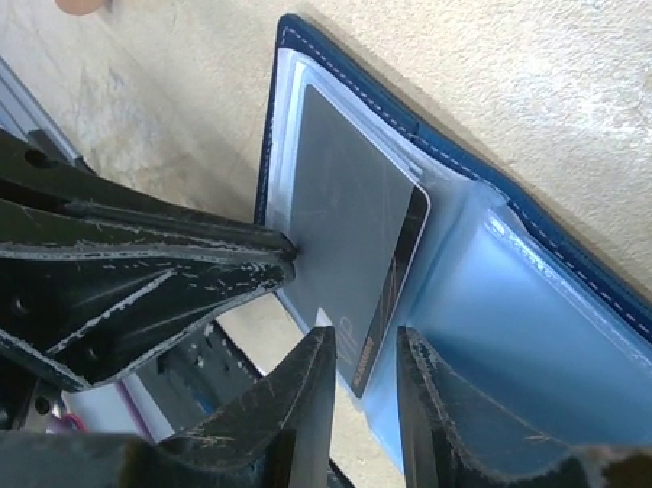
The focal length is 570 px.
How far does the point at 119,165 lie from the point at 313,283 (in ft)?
0.62

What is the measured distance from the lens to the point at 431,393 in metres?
0.10

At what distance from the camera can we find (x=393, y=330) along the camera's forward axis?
6.14 inches

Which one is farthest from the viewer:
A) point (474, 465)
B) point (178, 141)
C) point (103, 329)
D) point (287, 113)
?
point (178, 141)

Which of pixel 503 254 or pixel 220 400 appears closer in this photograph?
pixel 503 254

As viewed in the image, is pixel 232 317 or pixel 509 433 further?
pixel 232 317

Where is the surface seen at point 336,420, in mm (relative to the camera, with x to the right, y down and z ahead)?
(4, 69, 220)

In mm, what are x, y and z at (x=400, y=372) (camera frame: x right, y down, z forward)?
(18, 31, 135)

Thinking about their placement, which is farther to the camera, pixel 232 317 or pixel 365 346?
pixel 232 317

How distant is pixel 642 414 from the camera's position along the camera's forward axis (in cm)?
10.0

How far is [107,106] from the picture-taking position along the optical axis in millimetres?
313

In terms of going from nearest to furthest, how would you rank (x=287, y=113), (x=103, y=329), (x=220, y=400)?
1. (x=287, y=113)
2. (x=103, y=329)
3. (x=220, y=400)

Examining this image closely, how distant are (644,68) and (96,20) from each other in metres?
0.27

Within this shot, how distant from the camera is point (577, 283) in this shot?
108 mm

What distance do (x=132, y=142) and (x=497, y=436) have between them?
0.877 feet

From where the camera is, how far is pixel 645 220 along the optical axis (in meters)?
0.10

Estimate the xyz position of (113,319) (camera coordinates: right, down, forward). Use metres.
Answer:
(-0.070, 0.025, 0.192)

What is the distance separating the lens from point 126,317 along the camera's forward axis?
0.633ft

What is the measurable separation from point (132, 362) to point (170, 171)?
0.354 ft

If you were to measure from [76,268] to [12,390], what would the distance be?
0.154 feet

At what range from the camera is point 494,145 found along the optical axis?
0.13 m

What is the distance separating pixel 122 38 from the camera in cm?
27.2
